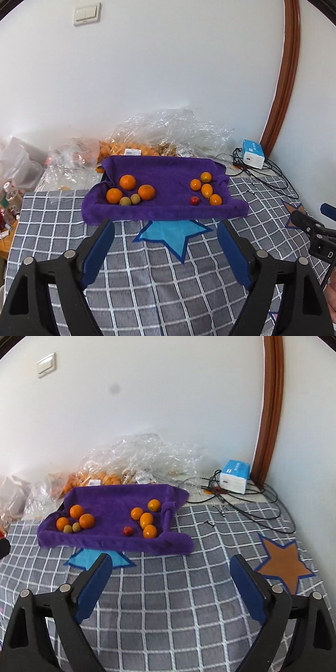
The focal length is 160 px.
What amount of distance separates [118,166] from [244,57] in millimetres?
638

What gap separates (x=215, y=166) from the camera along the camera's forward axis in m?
0.49

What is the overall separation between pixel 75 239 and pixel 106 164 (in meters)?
0.24

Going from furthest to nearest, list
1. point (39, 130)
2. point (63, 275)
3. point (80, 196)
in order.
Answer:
point (39, 130) → point (80, 196) → point (63, 275)

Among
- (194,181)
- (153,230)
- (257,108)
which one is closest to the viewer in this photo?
(153,230)

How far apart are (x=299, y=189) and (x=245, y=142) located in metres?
0.33

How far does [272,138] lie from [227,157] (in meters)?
0.31

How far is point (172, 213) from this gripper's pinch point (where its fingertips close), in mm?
218

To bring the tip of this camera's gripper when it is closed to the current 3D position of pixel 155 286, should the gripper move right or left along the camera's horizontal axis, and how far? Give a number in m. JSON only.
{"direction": "left", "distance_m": 0.021}

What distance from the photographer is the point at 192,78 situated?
0.51 meters

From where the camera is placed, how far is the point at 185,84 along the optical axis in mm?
520

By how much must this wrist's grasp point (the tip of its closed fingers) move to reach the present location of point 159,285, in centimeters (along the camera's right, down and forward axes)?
(-1.4, 15.7, 9.1)

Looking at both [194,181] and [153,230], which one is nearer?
[153,230]

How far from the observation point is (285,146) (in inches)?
23.53

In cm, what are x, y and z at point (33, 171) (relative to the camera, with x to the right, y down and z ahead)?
(-53.0, 0.1, 45.9)

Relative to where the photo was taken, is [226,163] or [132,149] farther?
[226,163]

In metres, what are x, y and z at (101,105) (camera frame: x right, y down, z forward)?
(-0.234, -0.227, 0.501)

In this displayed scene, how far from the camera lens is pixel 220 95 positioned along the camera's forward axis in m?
0.56

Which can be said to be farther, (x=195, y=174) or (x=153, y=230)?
(x=195, y=174)

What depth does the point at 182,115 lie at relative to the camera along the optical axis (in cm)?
56.9

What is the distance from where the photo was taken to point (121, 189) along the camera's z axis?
1.332ft

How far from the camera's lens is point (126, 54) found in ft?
1.38

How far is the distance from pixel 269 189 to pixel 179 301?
464 mm

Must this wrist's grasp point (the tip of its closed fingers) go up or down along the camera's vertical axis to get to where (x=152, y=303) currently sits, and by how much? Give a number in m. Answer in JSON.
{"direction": "down", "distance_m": 0.179}

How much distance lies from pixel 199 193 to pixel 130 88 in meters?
0.41

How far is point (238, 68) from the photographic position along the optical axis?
1.640 feet

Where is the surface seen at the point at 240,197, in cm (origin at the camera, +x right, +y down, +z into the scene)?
(21.4, 8.4, 42.9)
